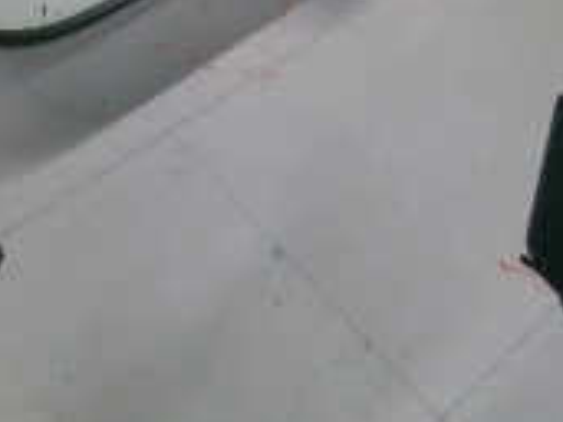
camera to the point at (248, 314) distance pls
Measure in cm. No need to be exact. 16 cm
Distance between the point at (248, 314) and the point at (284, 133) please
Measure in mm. 51 mm
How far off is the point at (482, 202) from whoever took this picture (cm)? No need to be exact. 18 cm
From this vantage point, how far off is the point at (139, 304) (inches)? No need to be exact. 6 in
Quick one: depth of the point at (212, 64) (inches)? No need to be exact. 8 in
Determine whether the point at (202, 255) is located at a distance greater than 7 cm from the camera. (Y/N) Y
